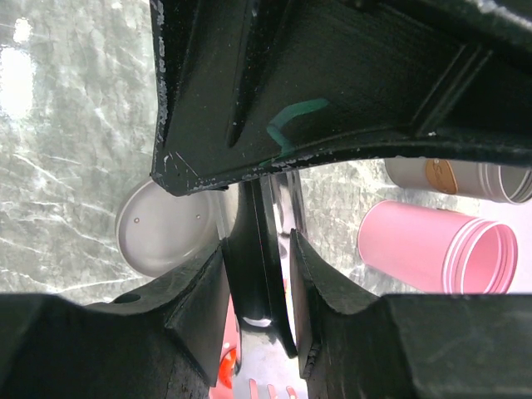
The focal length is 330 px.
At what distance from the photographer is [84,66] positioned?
0.290 meters

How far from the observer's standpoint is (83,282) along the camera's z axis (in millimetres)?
314

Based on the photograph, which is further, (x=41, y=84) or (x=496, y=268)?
(x=496, y=268)

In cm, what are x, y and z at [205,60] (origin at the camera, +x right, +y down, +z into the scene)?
(-1.7, -3.4, 8.1)

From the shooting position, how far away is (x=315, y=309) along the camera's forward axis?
6.6cm

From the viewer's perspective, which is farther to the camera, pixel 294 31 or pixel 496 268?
pixel 496 268

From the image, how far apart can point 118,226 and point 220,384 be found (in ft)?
0.743

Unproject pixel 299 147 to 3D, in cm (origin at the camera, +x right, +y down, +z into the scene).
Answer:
(0.7, -1.2, 7.8)

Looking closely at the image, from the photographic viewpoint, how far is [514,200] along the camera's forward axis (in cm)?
35.9

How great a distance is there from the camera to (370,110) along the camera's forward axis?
0.065m

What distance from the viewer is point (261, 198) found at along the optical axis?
0.382 ft

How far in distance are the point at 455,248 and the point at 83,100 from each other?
0.392 m

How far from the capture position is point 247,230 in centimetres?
11.9

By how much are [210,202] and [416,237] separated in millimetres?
243

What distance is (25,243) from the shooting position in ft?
0.947

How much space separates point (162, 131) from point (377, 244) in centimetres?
38.7

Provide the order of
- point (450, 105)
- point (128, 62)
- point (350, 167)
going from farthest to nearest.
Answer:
point (350, 167)
point (128, 62)
point (450, 105)
